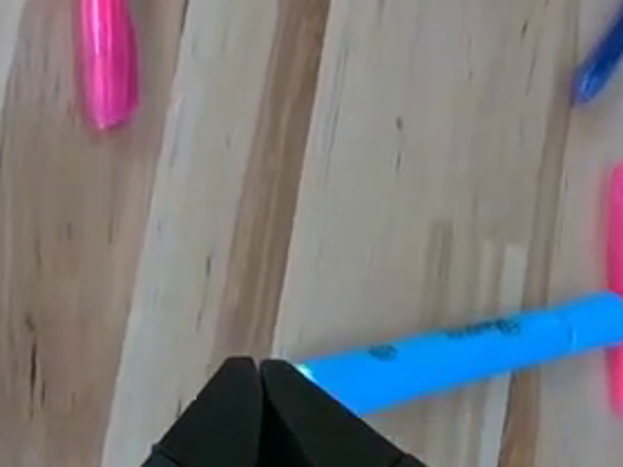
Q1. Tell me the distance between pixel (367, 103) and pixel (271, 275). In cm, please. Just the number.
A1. 6.3

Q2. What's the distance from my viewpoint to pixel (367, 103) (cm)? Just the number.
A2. 23.2

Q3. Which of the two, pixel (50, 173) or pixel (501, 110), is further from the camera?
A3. pixel (501, 110)

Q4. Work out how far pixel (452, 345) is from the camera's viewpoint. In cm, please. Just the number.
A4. 22.7

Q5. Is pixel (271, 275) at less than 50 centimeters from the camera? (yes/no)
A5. Yes

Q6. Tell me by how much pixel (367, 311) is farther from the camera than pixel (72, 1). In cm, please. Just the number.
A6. 3.5

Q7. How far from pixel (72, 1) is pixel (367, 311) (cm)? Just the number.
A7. 12.4

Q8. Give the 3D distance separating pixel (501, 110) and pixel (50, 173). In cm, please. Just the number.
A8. 15.1

